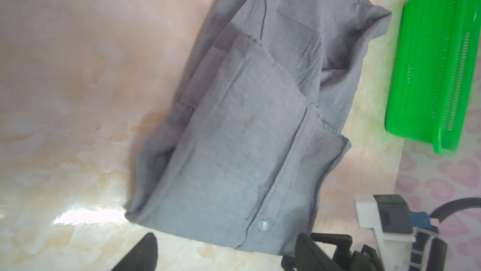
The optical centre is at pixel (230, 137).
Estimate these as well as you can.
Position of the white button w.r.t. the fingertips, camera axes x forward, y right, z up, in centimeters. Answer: 12.2, 4.6, -4.4
